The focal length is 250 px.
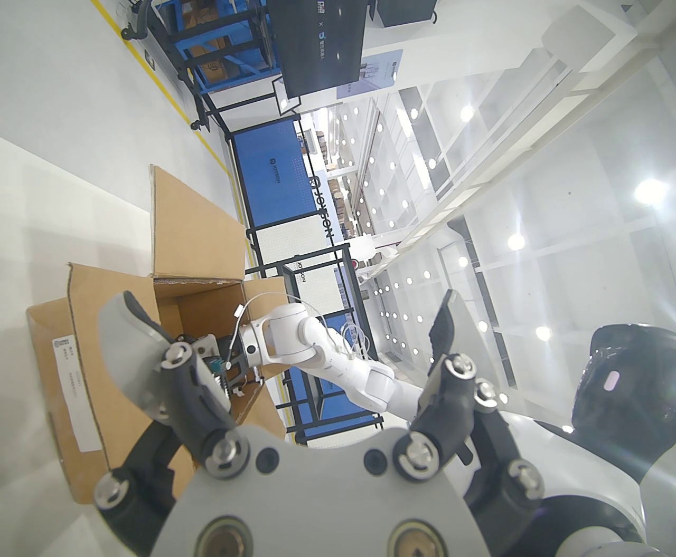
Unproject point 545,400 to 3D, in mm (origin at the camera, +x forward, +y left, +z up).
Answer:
(3993, -3713, -1971)

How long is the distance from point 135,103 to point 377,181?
5393mm

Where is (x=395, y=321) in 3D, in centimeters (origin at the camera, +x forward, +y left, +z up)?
(673.6, -193.4, -103.3)

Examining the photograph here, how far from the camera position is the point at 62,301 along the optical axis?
26.0 cm

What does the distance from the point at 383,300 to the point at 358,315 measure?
5.774m

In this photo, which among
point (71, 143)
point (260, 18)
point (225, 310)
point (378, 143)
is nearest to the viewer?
point (225, 310)

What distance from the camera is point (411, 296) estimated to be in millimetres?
6597

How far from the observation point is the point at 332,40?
1.991 meters

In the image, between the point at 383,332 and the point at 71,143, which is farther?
the point at 383,332

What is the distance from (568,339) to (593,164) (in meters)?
2.462

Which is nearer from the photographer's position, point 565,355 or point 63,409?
point 63,409

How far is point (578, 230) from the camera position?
11.004 feet

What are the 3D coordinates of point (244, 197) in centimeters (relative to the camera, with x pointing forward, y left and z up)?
(346.8, 108.9, 118.3)

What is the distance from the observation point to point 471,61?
306.4 centimetres

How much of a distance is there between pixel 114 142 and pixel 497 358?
6.330m

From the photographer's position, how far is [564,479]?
12.16 inches

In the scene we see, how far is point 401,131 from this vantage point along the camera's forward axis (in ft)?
16.086

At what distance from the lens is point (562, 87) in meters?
2.784

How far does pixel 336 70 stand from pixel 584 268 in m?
4.089

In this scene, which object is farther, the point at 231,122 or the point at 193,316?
the point at 231,122

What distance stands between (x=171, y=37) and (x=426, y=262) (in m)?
5.827

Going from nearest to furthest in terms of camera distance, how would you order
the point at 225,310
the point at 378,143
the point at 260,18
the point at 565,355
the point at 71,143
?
the point at 225,310
the point at 71,143
the point at 260,18
the point at 565,355
the point at 378,143

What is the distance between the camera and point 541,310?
3907mm
